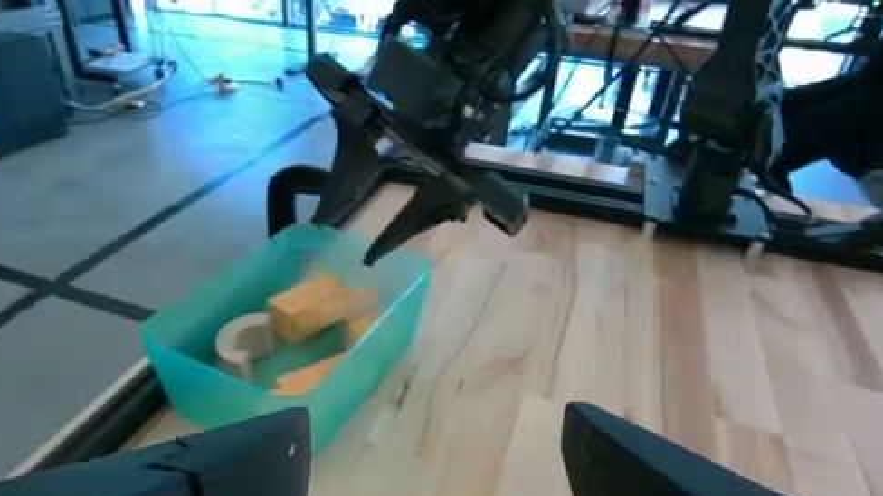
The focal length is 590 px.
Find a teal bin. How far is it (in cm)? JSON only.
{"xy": [216, 399], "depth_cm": 34.4}
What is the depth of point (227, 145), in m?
3.12
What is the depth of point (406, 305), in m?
0.41
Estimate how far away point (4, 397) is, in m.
1.56
